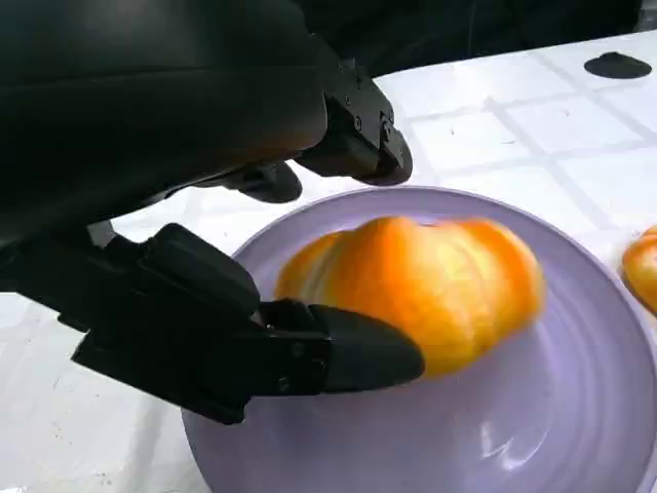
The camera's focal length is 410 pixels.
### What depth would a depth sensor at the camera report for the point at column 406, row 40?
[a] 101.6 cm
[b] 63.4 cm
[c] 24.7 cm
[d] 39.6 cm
[b]

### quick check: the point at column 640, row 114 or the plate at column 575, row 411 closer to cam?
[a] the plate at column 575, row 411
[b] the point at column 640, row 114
[a]

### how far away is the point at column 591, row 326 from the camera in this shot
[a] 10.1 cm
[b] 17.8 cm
[b]

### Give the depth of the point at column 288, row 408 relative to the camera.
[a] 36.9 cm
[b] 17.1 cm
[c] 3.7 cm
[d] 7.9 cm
[b]

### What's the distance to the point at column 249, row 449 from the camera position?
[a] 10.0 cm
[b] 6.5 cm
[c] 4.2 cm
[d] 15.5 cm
[d]

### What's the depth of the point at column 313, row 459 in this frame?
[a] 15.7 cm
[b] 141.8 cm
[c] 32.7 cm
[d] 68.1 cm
[a]

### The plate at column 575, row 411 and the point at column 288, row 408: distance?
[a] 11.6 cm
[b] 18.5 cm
[a]

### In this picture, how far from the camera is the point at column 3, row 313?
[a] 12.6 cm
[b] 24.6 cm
[b]

